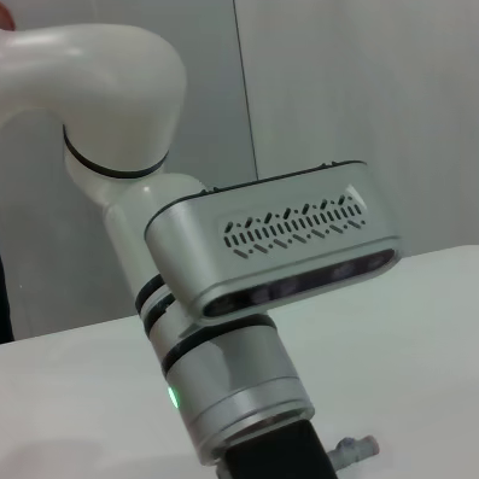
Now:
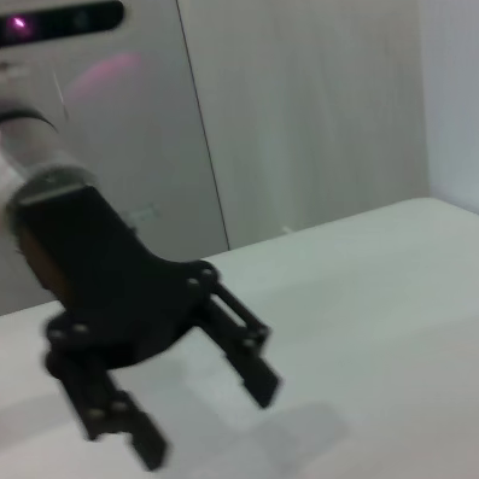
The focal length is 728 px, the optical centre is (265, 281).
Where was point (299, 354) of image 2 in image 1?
[342, 399]
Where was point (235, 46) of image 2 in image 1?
[290, 77]
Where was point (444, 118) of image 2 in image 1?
out of view
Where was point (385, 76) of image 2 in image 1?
[441, 117]
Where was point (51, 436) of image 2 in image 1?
[86, 466]
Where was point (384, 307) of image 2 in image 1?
[432, 356]
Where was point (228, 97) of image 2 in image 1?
[279, 126]
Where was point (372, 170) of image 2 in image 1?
[421, 209]
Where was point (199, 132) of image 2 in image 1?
[248, 159]
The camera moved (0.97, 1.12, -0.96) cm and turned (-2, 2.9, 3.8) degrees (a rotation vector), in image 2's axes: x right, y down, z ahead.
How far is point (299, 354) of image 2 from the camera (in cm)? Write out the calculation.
Same point in image 1: (342, 399)
Lens distortion: small
With the camera's turn undone = (342, 399) rotated by (2, -2.9, -3.8) degrees = (311, 369)
Disparity in y = 369 - 354 = 15 px
Pixels from centre = 369 - 281 = 88 px
Depth = (focal length × move down - pixels from centre × move ahead) / disparity = (728 × 1.12 - 88 × (-0.96)) / 15 = (815.36 - (-84.48)) / 15 = 899.84 / 15 = 60.0 cm
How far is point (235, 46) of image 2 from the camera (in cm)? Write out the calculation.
Same point in image 1: (290, 77)
Lens distortion: small
With the camera's turn undone = (290, 77) rotated by (2, -2.9, -3.8) degrees = (239, 49)
Disparity in x = 239 - 235 = 4 px, too small to triangulate
Depth ≈ 180.8 cm
